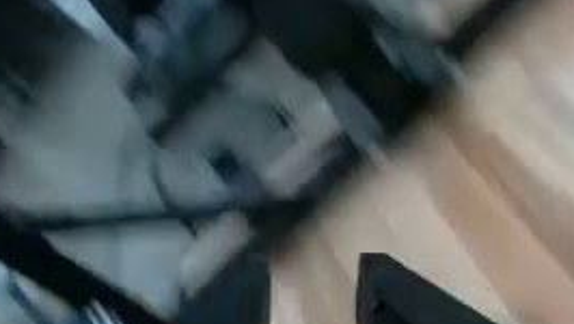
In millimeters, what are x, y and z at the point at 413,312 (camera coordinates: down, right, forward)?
(18, 15, 83)

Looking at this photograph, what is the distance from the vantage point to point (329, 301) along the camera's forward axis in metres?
0.617

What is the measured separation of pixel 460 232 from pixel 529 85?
5.56 inches

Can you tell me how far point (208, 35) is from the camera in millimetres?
1201

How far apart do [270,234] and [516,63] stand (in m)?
0.298

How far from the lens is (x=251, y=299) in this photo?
8.6 cm

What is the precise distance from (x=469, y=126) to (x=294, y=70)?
0.545ft

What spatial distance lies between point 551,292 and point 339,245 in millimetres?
244

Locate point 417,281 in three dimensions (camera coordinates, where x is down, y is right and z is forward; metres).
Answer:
(0.016, 0.017, 0.093)

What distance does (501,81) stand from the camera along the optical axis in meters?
0.620

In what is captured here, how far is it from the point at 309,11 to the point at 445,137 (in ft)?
0.540

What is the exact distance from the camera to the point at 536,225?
19.25 inches

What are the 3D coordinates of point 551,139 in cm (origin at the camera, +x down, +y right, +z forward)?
(-1.7, 19.4, 52.8)

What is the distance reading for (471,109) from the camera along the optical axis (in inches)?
24.75

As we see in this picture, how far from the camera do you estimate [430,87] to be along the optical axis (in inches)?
26.72

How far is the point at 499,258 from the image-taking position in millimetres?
495

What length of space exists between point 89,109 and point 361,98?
3.997 metres

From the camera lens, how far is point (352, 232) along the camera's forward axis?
656 mm
